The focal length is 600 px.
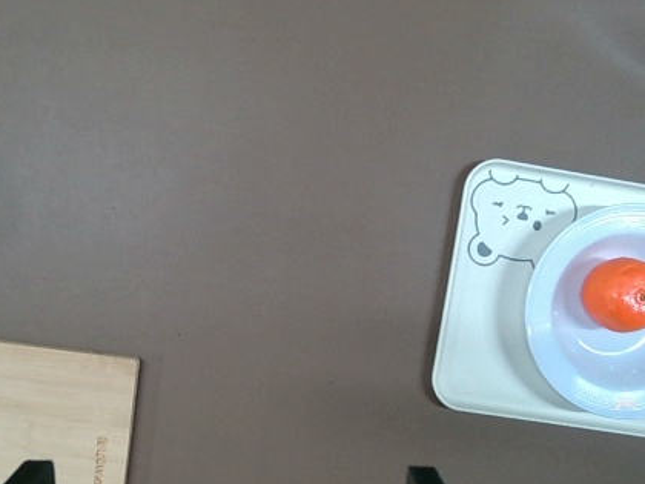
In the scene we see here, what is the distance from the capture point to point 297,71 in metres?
0.628

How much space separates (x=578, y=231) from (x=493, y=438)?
23.9 centimetres

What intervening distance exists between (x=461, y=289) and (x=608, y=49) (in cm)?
30.2

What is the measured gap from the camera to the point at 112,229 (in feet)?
1.967

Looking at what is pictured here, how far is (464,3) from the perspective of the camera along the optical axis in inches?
25.72

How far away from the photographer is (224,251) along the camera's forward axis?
0.615 metres

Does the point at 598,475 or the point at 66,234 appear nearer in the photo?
the point at 66,234

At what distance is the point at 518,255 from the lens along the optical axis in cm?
65.3

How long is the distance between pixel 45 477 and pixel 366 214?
0.518 m

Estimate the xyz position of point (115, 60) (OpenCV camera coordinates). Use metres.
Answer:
(-0.213, -0.186, 0.604)

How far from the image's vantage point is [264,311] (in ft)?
2.030

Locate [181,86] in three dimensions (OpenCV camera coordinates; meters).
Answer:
(-0.146, -0.160, 0.612)

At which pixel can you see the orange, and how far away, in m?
[622,294], 0.610 m

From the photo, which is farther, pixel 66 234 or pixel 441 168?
pixel 441 168

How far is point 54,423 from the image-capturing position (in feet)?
1.880

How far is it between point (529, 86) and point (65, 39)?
487 mm

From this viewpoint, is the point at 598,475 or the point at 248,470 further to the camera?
the point at 598,475

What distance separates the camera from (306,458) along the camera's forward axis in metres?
0.621
